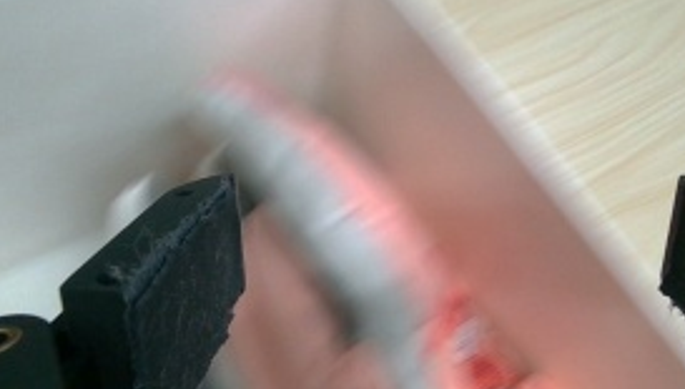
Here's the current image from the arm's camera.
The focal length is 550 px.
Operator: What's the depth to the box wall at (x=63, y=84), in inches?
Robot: Around 7.6 inches
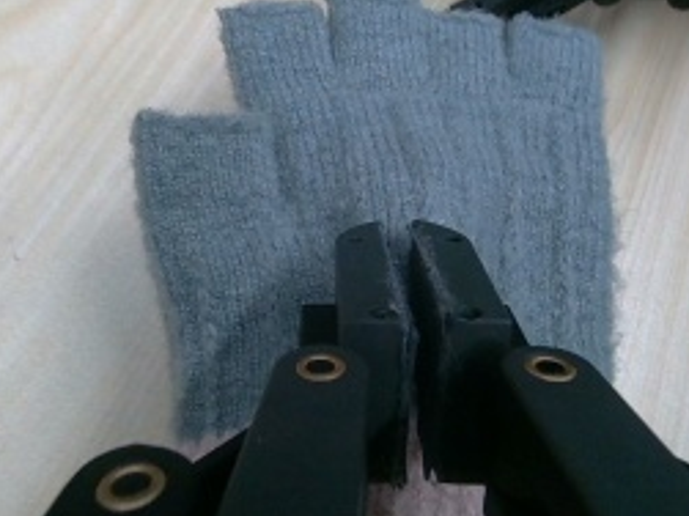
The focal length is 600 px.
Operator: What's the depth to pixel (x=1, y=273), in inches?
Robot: Around 5.8 inches
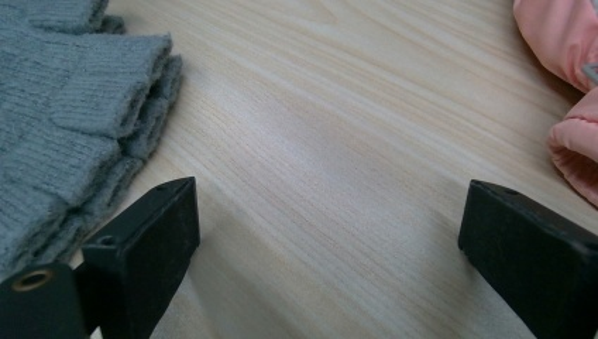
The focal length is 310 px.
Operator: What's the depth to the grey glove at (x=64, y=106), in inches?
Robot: Around 4.3 inches
